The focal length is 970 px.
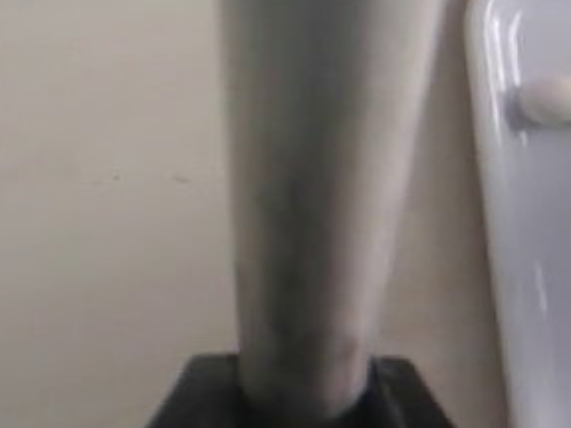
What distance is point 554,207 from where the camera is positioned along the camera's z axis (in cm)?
28.9

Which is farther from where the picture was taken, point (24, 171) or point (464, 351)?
point (464, 351)

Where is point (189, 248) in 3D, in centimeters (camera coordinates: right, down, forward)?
(-2.6, 0.9, 26.8)

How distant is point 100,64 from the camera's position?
0.868 ft

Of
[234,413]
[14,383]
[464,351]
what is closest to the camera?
[234,413]

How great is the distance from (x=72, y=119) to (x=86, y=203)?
2.3cm

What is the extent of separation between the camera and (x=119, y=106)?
0.870 ft

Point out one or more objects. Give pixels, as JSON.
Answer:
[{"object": "stick", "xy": [343, 34]}]

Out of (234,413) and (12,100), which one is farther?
(12,100)

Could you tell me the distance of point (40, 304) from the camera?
0.259 metres

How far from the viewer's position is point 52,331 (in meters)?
0.260

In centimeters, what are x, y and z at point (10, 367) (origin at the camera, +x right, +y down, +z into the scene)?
(-7.1, 4.0, 25.7)

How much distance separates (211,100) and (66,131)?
4.0cm

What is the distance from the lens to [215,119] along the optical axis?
27.1 centimetres

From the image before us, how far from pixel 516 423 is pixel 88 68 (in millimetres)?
157

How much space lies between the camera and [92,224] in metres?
0.263

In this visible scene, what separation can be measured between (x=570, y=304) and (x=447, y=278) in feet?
0.126

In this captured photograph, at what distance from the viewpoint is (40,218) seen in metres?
0.260
